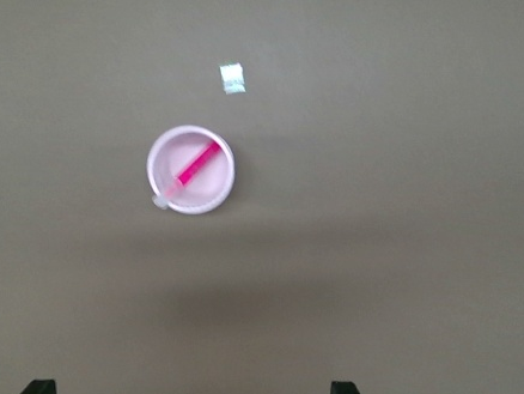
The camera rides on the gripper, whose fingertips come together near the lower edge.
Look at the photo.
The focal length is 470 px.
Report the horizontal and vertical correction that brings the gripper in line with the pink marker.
3.1 centimetres left and 7.7 centimetres up in the tool frame.
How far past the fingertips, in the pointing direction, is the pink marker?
About 35.6 centimetres.
